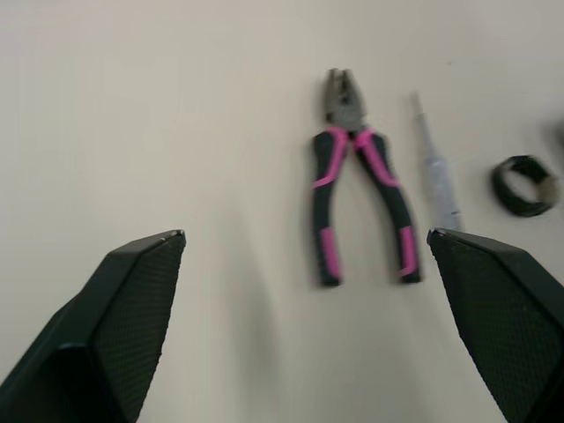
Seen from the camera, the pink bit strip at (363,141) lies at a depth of 8.8 inches.
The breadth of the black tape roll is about 1.7 inches.
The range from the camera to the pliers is 9.4 inches.
